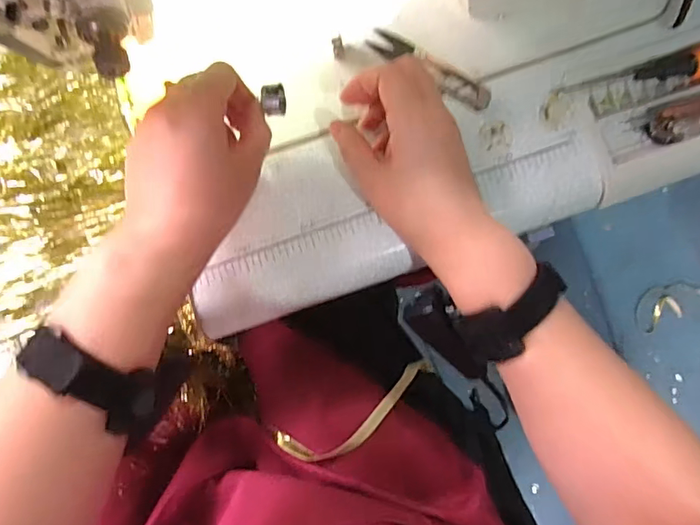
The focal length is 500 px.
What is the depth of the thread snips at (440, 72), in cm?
37.2
